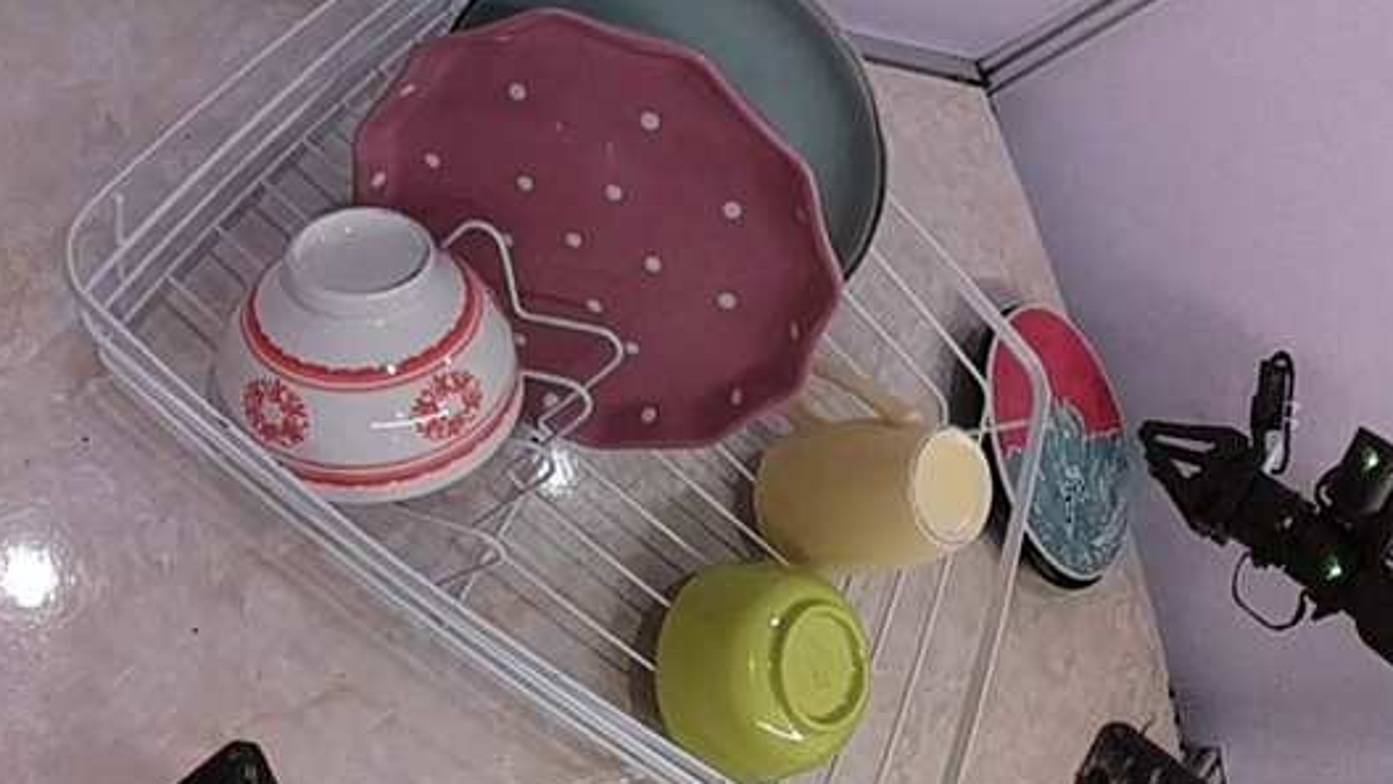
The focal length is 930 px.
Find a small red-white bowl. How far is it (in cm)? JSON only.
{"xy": [365, 357], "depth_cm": 27.6}
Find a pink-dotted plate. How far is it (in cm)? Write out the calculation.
Pixel: (658, 215)
Opposite edges: (452, 36), (782, 403)
Size in pixels = √((782 − 452)² + (403 − 36)²) = 494 px
True size ≈ 18.6 cm
Distance from the camera = focal length × true size / size in pixels = 930 × 18.6 / 494 = 35.0 cm
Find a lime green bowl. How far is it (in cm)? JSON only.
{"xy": [763, 669], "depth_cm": 37.8}
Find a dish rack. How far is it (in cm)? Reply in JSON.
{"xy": [536, 568], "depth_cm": 41.0}
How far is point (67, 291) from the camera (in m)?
0.321
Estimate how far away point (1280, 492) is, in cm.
59.0
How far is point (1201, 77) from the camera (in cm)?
74.2
